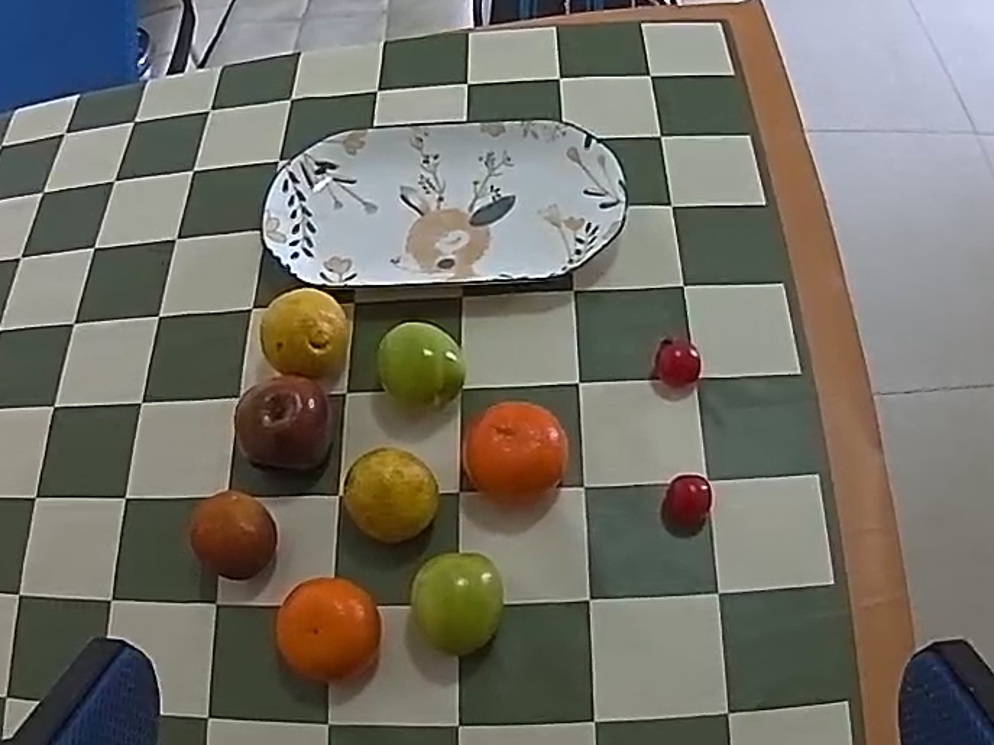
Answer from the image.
In terms of actual size, which is smaller: the green apple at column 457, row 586 or the plate at column 473, row 201?
[a] the plate [b] the green apple
=> [b]
In the frame, which way do you look from the green apple to find the plate at column 473, row 201: down or up?
[a] down [b] up
=> [b]
In the wrist camera image, which vertical direction is the plate at column 473, row 201 from the small orange at column 329, row 619? Select down or up.
[a] up [b] down
=> [a]
Centring the small orange at column 329, row 619 horizontally in the frame: does it need to travel right or left?
[a] left [b] right
=> [b]
